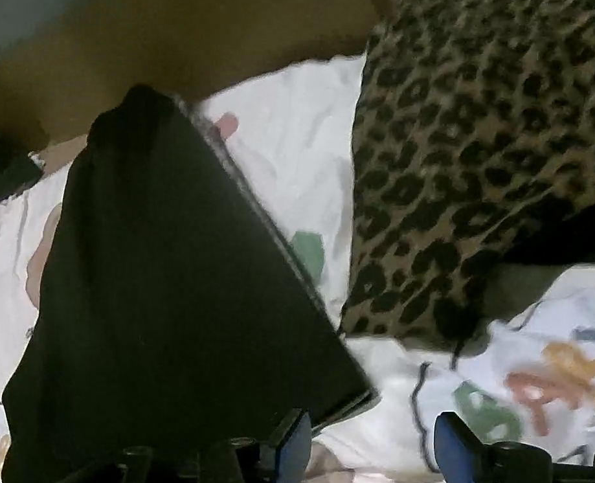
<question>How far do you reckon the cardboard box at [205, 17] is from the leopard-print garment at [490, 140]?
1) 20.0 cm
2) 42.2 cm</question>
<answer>2</answer>
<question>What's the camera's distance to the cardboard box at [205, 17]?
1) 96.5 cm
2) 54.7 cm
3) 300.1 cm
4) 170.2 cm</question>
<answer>2</answer>
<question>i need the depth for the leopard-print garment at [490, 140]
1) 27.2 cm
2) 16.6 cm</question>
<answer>1</answer>
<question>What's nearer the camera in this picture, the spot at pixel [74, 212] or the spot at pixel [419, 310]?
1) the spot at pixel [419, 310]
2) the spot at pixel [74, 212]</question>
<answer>1</answer>
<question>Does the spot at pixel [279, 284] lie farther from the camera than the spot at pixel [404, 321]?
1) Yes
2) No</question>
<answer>1</answer>
